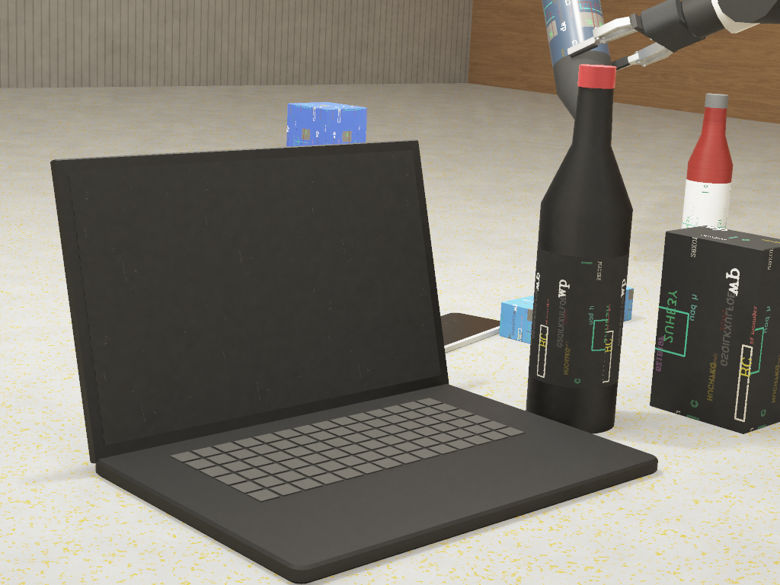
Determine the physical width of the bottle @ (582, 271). I'd put it at 0.074 meters.
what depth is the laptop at It's 1.141 meters away.
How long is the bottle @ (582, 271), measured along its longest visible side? I'd put the bottle @ (582, 271) at 0.296 meters.
